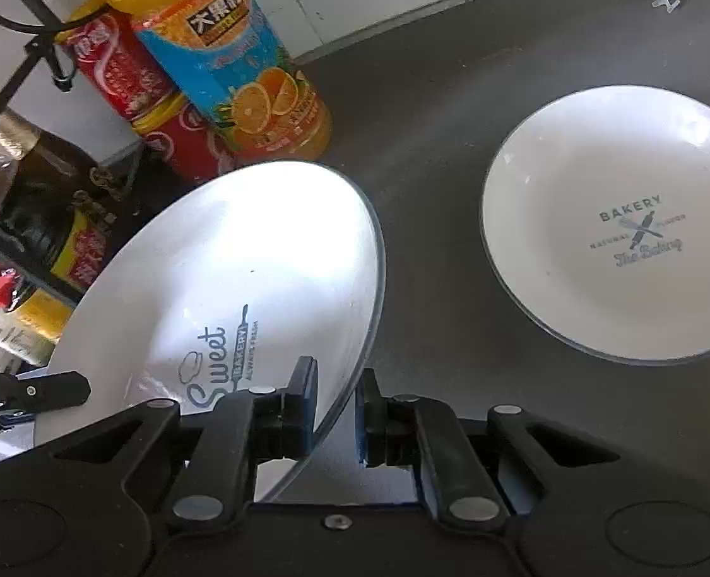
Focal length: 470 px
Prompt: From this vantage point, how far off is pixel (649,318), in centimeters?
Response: 20.2 centimeters

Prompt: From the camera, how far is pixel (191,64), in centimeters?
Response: 26.2 centimeters

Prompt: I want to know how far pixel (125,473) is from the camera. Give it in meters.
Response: 0.061 meters

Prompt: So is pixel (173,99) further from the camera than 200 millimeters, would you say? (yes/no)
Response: Yes

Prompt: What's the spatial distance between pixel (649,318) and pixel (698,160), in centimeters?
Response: 10.7 centimeters

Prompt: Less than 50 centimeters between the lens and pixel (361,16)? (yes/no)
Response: Yes

